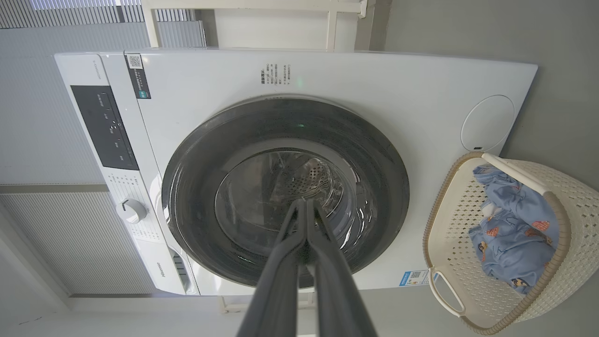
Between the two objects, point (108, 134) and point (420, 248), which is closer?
point (108, 134)

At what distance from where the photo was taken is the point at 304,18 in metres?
1.103

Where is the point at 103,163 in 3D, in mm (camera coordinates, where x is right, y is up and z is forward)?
(-369, 8, 427)

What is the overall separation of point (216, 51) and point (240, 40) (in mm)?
930

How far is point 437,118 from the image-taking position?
0.411 m

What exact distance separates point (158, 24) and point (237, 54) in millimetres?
1060

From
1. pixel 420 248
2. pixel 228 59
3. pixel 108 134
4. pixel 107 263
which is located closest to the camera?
pixel 228 59

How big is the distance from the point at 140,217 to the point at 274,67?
16.00 inches

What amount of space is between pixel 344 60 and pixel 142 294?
2854 mm

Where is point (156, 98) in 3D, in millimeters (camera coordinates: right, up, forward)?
(-230, 111, 368)

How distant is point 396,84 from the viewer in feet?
1.244

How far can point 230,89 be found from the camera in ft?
1.216

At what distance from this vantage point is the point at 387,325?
39.89 inches

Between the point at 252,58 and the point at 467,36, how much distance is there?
1.805 ft

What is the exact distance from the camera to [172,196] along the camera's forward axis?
40.3 cm

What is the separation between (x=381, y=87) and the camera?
0.381m

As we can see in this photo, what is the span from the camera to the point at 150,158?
0.420 meters

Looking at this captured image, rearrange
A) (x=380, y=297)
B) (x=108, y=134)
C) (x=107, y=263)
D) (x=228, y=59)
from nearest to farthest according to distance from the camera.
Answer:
(x=228, y=59) → (x=108, y=134) → (x=380, y=297) → (x=107, y=263)

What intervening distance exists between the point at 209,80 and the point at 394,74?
0.293 m

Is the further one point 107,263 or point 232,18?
point 107,263

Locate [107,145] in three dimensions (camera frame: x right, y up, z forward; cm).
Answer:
(-34.4, 4.0, 40.8)

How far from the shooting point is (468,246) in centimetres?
51.1

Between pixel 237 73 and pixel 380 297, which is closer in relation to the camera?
pixel 237 73
